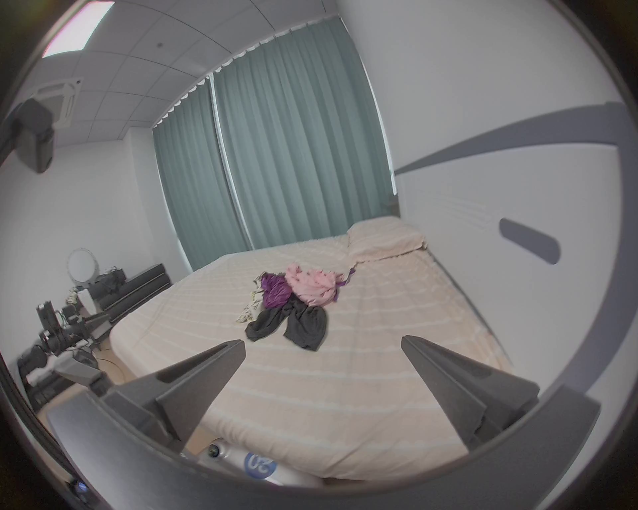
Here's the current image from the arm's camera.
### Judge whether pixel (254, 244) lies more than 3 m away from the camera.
no

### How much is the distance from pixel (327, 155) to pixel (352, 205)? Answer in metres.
0.6

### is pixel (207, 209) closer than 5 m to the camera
yes

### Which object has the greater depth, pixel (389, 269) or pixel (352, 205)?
pixel (352, 205)

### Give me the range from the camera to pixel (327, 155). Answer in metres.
1.6

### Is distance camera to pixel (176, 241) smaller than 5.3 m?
yes

